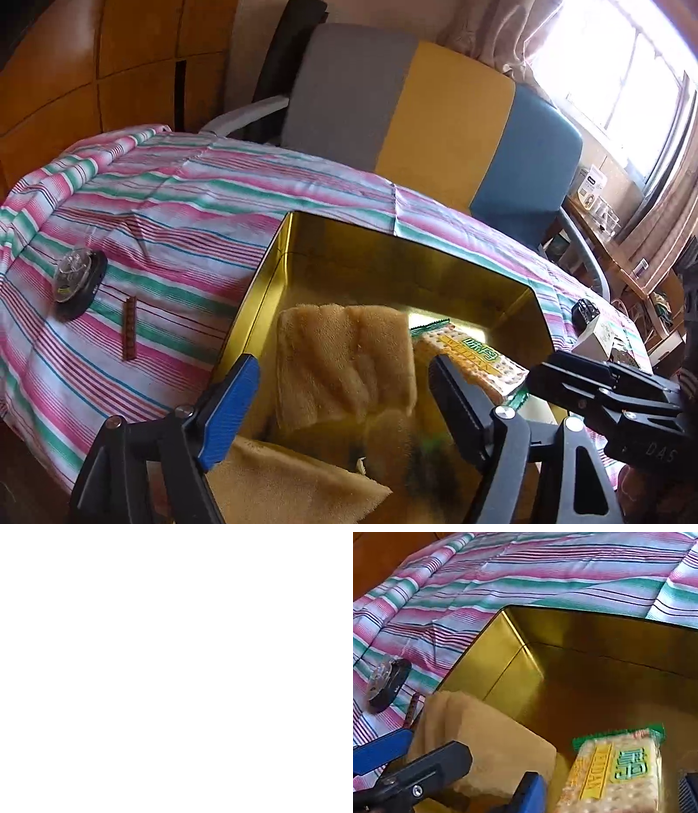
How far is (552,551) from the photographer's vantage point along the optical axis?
451mm

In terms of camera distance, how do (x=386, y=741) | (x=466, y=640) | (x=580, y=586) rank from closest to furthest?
(x=386, y=741)
(x=580, y=586)
(x=466, y=640)

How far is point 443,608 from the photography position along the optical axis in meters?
0.507

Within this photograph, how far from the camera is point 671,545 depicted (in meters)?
0.334

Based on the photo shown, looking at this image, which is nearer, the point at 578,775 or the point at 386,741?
the point at 578,775

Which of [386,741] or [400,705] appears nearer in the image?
[386,741]

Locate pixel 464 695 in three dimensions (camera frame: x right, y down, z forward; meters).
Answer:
(-0.038, 0.014, 0.199)

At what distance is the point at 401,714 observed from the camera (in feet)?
1.255

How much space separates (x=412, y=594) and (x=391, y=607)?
2.08 inches

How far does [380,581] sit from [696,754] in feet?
3.346

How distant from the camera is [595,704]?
25.2 centimetres

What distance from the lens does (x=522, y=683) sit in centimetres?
30.6

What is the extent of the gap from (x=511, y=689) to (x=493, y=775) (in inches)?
5.19

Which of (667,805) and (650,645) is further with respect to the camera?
(650,645)

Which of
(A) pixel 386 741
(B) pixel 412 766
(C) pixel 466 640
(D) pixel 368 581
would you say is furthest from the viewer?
(D) pixel 368 581

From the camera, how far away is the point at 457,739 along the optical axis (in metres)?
0.184

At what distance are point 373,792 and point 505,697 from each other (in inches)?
7.56

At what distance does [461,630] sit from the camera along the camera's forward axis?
42.1 centimetres

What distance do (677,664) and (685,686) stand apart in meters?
0.018

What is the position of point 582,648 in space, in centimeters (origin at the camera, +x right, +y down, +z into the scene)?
(4.9, -2.1, 27.4)

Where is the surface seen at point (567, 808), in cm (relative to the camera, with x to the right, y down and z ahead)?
(1.8, 6.3, 14.0)

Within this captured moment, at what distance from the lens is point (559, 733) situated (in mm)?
251

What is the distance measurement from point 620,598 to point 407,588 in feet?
1.552
